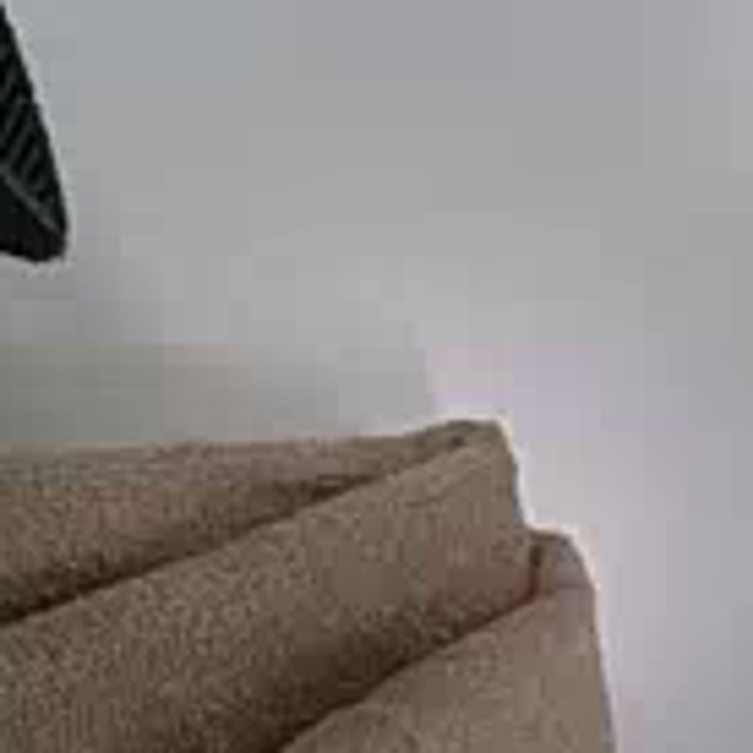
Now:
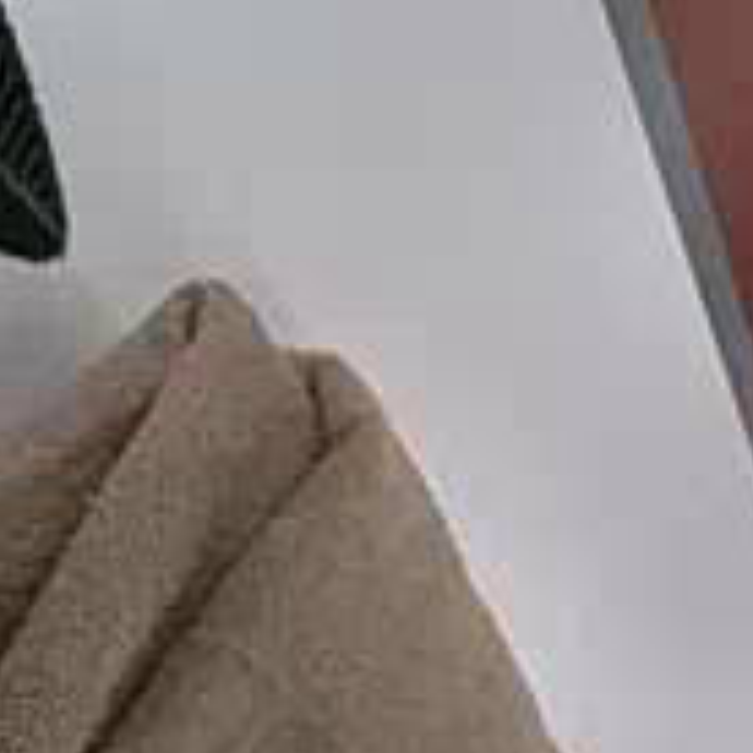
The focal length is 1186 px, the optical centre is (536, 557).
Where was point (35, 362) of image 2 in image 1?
out of view
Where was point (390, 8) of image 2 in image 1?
out of view
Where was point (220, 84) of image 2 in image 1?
out of view
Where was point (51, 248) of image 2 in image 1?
on the gripper
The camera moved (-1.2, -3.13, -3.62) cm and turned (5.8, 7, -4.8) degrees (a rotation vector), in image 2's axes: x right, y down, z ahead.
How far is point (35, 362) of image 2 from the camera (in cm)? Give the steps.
Same point in image 1: out of view, so can't triangulate
Estimated depth ≈ 25.7 cm
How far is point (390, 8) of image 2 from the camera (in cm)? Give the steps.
Same point in image 1: out of view, so can't triangulate
Estimated depth ≈ 35.0 cm
